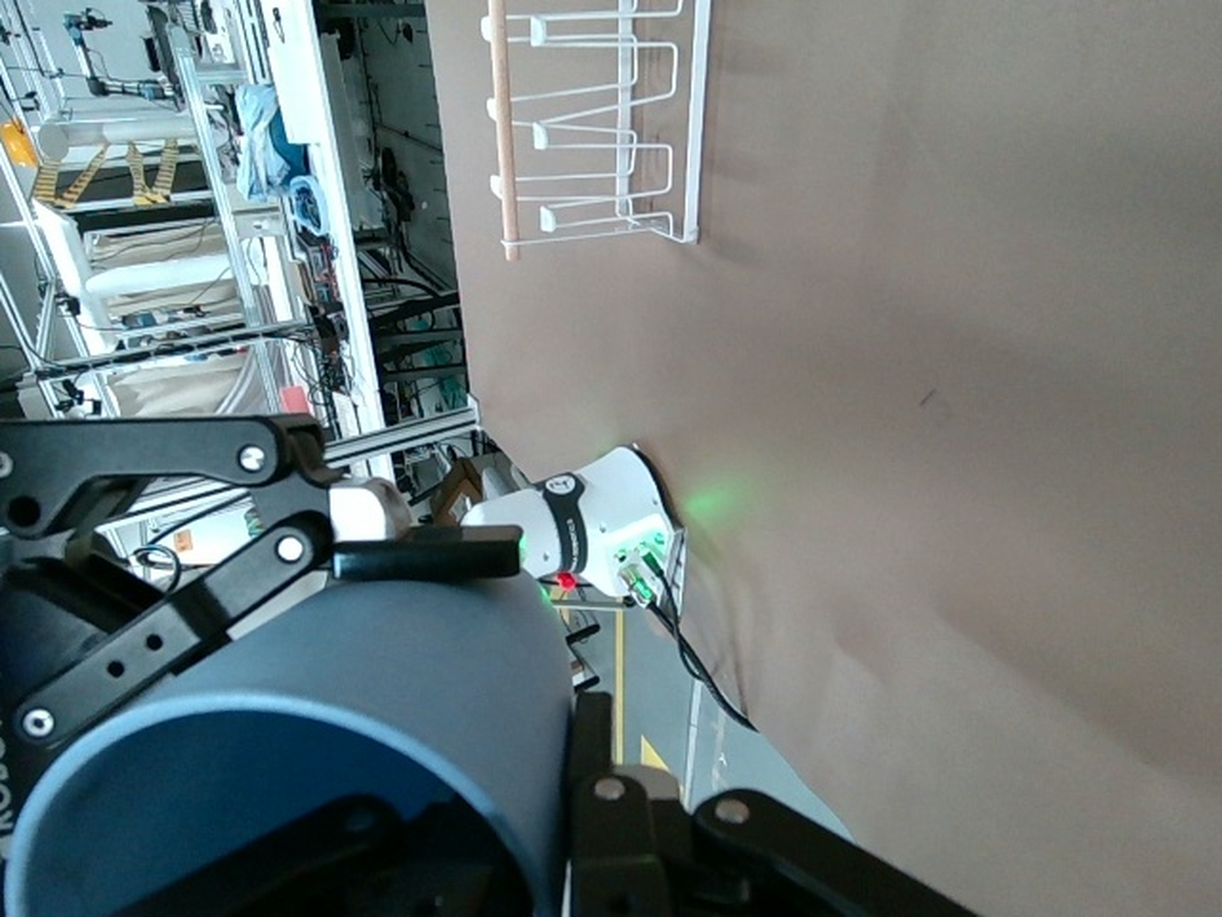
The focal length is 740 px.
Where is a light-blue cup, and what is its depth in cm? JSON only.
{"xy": [413, 696], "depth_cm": 11.0}
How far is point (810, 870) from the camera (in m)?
0.10
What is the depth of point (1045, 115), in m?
0.43
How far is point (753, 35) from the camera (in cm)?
61.4
